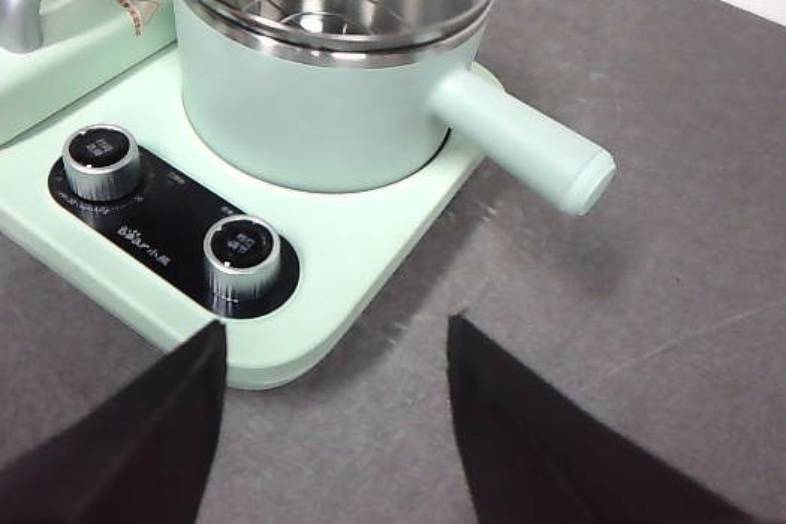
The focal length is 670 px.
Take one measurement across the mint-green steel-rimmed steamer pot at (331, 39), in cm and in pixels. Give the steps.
Real size: about 15.0 cm
Edges: (219, 154), (492, 1)
Size in pixels = sqrt((492 - 219)^2 + (154 - 1)^2) = 313 px
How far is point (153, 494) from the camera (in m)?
0.086
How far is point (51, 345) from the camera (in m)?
0.325
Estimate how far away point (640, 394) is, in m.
0.343
